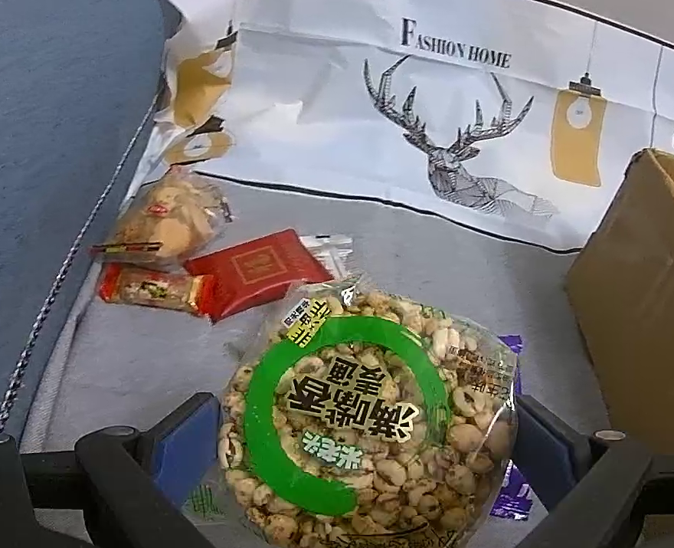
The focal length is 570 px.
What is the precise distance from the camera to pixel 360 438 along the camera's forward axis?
133 mm

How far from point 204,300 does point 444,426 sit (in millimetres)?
222

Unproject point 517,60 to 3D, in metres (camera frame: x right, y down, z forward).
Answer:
(0.189, -0.226, 0.552)

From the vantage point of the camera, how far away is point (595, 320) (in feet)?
1.22

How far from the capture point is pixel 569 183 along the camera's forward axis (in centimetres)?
56.1

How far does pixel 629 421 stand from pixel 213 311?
0.26m

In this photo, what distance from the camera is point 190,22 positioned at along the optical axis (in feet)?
1.31

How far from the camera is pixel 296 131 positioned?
20.47 inches

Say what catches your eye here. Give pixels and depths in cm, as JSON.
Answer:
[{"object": "cloth", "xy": [461, 85], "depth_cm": 55.8}, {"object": "round puffed-snack bag", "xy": [365, 422], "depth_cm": 13.5}]

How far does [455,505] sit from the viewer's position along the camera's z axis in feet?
0.42

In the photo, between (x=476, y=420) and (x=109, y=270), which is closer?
(x=476, y=420)

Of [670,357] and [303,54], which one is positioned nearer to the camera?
[670,357]

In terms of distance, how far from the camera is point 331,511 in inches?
5.05

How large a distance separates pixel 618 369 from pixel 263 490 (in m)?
0.28

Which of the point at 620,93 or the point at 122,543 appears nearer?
the point at 122,543

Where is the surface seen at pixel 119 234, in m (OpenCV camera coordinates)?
(-0.134, -0.024, 0.331)

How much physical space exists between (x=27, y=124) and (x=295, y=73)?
0.35m

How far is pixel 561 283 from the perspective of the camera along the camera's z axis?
0.43 meters
